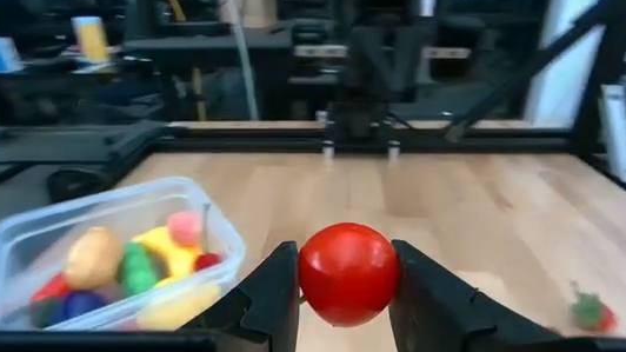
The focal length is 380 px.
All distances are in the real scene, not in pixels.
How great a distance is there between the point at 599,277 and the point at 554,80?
2412 millimetres

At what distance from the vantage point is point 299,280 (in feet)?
0.290

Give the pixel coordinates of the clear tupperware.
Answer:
(94, 270)

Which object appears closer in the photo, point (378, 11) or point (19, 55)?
point (378, 11)

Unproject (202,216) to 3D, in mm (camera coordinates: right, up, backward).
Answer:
(-94, -34, -324)

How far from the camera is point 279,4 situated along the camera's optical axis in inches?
42.16

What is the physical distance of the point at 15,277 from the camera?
0.315m

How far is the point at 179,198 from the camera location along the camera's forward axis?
0.366 metres

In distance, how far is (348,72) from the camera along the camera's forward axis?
383 mm

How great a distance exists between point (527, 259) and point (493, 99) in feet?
1.007

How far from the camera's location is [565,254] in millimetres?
383

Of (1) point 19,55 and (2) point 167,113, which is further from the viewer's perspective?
(2) point 167,113

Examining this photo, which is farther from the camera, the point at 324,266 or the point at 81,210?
the point at 81,210

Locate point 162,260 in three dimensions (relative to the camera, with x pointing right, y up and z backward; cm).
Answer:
(-13.1, -7.4, -32.7)

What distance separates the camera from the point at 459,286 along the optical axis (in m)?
0.075

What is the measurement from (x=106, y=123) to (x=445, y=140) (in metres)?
3.189

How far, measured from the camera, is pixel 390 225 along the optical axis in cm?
43.9
